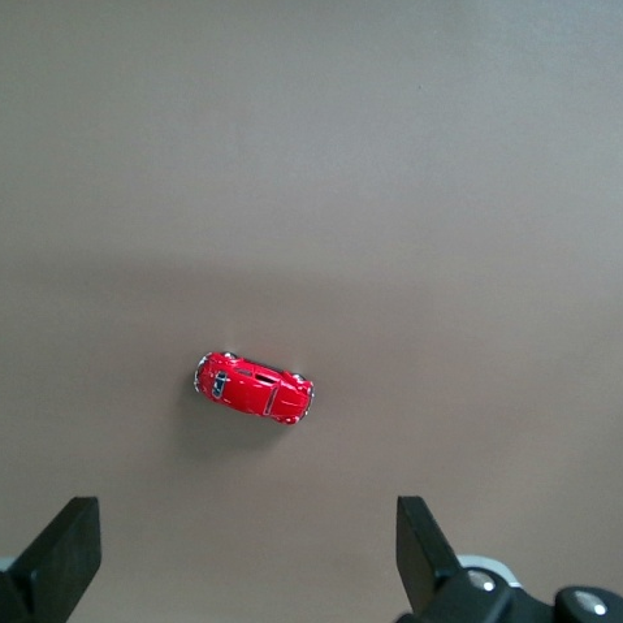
What's the distance between the gripper's fingertips and the toy at [252, 388]?
=> 11.4 inches
